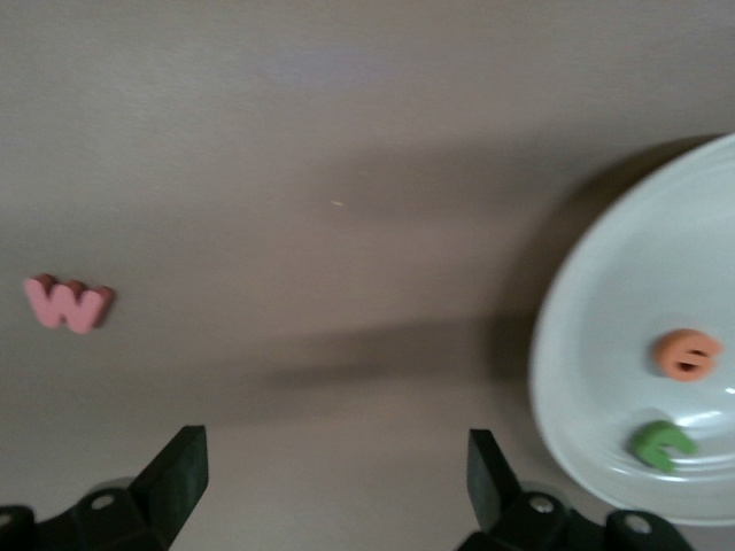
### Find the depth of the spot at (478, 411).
It's 235 mm away.

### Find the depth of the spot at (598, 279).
It's 200 mm away.

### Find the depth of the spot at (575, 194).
It's 197 mm away.

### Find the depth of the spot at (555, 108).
It's 186 mm away.

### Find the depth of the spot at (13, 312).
It's 221 mm away.

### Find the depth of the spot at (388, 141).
It's 192 mm away.

